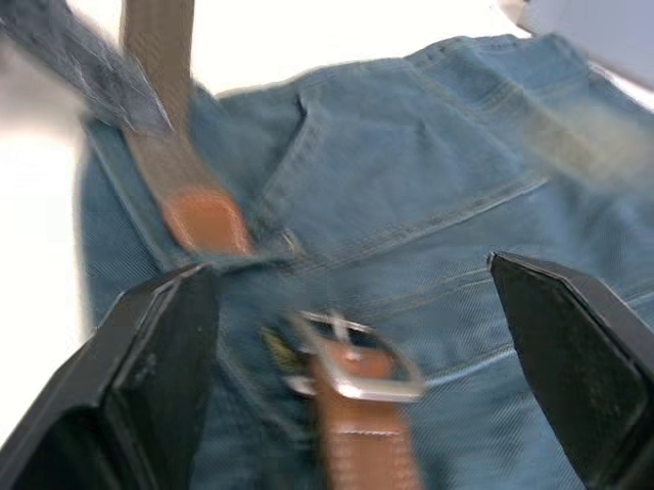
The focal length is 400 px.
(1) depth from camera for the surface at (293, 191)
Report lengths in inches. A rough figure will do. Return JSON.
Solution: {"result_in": 8}
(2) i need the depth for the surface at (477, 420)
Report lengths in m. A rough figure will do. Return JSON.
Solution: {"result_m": 0.14}
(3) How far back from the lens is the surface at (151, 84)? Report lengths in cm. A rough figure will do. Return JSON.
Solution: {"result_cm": 19}
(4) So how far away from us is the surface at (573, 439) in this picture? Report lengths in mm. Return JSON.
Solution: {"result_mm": 70}
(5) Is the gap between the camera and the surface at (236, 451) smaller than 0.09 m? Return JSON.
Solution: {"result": false}
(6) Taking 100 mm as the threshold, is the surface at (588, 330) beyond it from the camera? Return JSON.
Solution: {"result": false}
